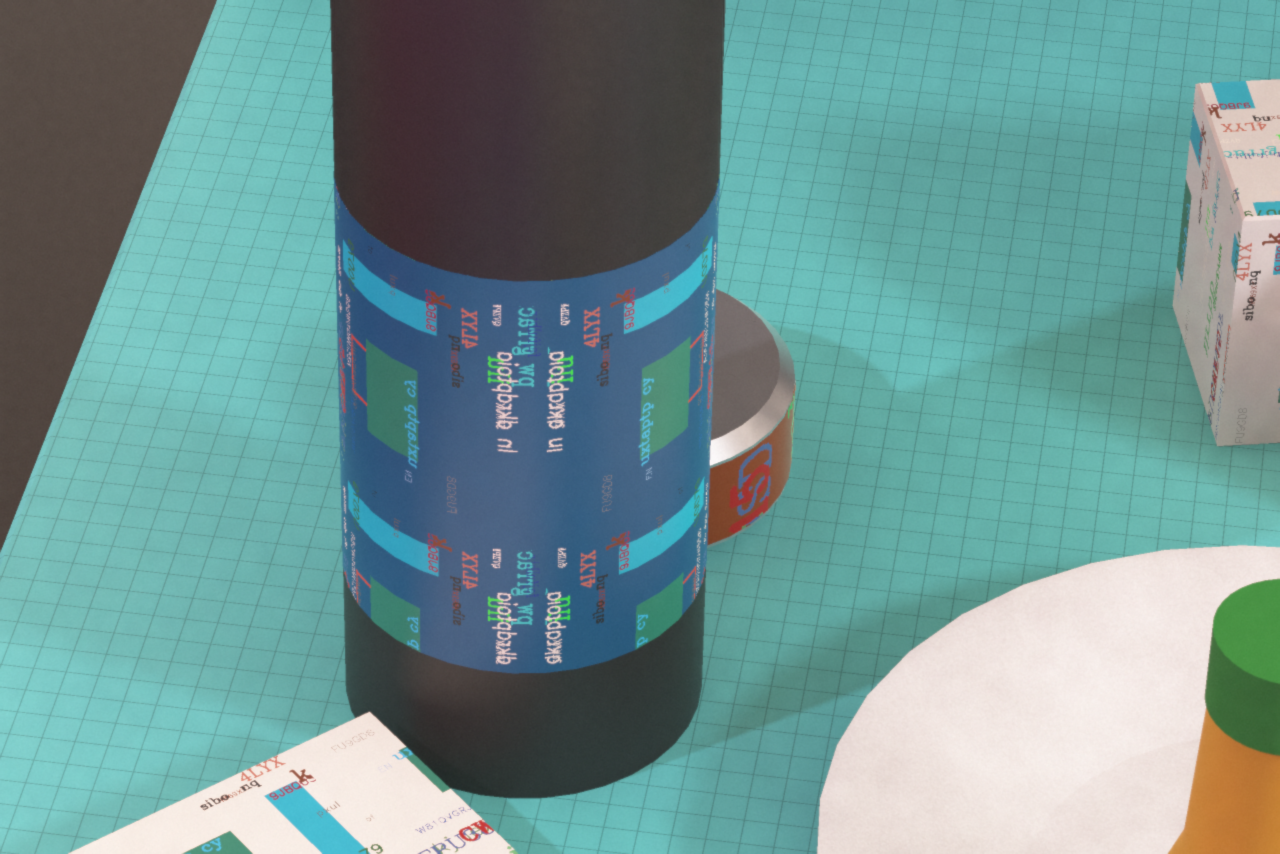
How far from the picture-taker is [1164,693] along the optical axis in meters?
1.252

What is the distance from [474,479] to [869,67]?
343mm

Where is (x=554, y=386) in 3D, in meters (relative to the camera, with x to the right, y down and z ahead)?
(-0.019, -0.009, 1.154)

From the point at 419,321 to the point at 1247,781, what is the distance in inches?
11.10

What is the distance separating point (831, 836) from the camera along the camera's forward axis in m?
1.188

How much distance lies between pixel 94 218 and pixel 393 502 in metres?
1.495

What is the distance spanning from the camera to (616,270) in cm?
113.9

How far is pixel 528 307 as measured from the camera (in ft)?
3.737

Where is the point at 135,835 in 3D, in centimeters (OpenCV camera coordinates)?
(-11.7, 9.5, 118.9)

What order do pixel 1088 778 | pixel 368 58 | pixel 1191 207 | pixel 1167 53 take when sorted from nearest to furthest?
pixel 368 58 → pixel 1088 778 → pixel 1191 207 → pixel 1167 53

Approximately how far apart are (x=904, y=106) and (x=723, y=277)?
0.322 ft

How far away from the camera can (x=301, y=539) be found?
4.284 ft

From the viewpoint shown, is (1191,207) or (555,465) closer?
(555,465)

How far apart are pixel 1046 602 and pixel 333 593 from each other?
0.180 meters

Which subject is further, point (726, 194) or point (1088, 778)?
point (726, 194)

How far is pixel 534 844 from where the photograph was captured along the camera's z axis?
1.219 metres

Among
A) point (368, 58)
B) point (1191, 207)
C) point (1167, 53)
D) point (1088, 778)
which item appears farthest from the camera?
point (1167, 53)

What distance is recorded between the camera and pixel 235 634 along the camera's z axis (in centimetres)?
127.6

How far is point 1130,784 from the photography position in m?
1.233

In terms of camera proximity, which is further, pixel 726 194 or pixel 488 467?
pixel 726 194

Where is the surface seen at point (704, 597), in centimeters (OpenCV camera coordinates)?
(1.6, 4.1, 124.5)

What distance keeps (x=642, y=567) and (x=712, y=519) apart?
9.7 cm

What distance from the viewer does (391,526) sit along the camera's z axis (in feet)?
3.918
